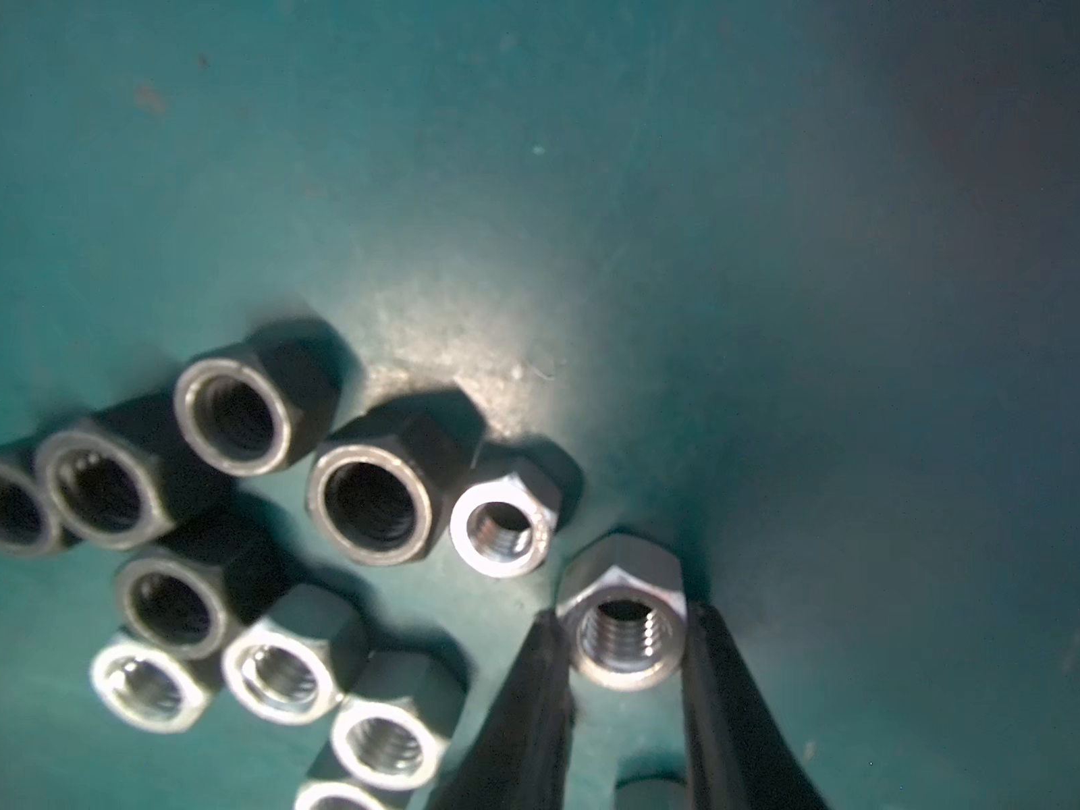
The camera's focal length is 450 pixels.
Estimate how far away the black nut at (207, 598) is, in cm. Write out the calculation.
True span ~ 2.2 cm
Opposite edges: (171, 535), (231, 640)
Span in the image = sqrt((231 - 171)**2 + (640 - 535)**2) = 121 px
Depth = focal length * true span / span in the image = 450 * 2.2 / 121 = 8.2 cm
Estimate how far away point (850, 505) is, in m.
0.086
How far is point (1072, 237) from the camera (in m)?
0.071
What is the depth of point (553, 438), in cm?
8.6
